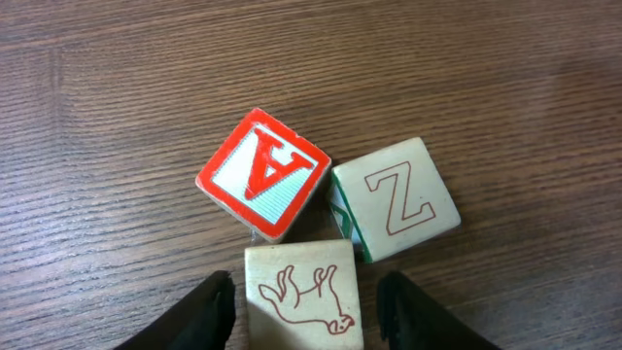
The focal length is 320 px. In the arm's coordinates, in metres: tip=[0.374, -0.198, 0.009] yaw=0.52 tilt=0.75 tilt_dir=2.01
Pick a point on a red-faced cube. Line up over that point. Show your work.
Red-faced cube: pixel (262, 173)
Spot straight below the gripper: (309, 287)
Error right in the image ≈ -0.015 m
Error up in the image ≈ 0.032 m
Image right, in the arm's axes = (cos(yaw), sin(yaw)) = (cos(0.52), sin(0.52)) = (0.868, 0.497)
Image up, in the arm's axes = (-sin(yaw), cos(yaw)) = (-0.497, 0.868)
Move = error right × image right + error up × image up = -0.015 × (0.868, 0.497) + 0.032 × (-0.497, 0.868) = (-0.029, 0.020) m
Goal = tip + move = (0.374, -0.198) + (-0.029, 0.020) = (0.345, -0.178) m
Length of the move = √((-0.029)² + 0.020²) = 0.035 m
Lined up before moving (within 0.02 m)? 0.035 ≥ 0.02, so no
